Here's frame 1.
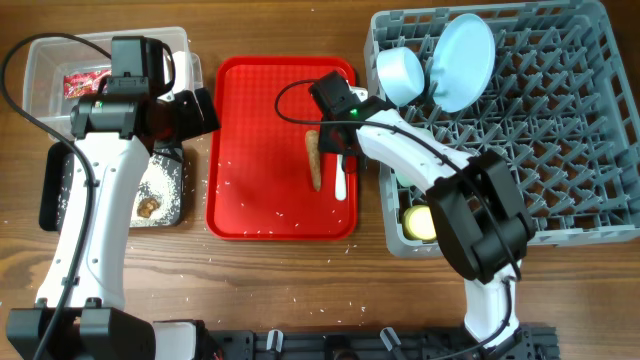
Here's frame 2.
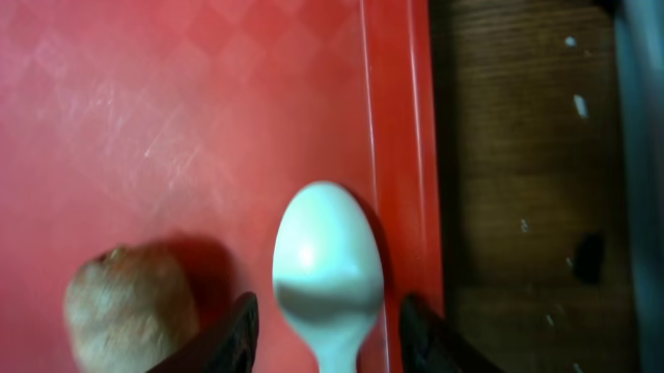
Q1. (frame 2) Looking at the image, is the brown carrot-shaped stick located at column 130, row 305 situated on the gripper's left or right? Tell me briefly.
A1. Should be left.

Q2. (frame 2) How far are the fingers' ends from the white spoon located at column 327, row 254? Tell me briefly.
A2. About 0.6 in straight-line.

